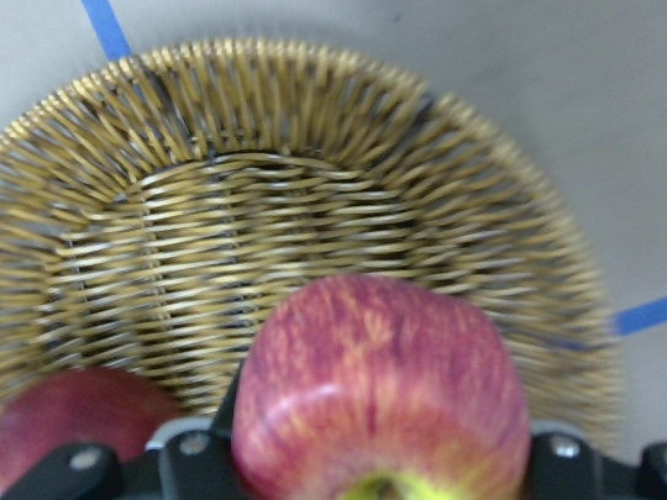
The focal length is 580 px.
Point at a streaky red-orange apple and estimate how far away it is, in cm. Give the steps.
Pixel: (382, 391)
Edge pixels: (239, 387), (520, 387)
Apparent size = 520 − 239 = 281 px
Actual size ≈ 5.7 cm
Depth = focal length × actual size / apparent size = 580 × 5.7 / 281 = 11.8 cm
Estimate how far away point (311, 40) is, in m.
0.221
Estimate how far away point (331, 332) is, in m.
0.115
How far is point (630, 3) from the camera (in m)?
0.211
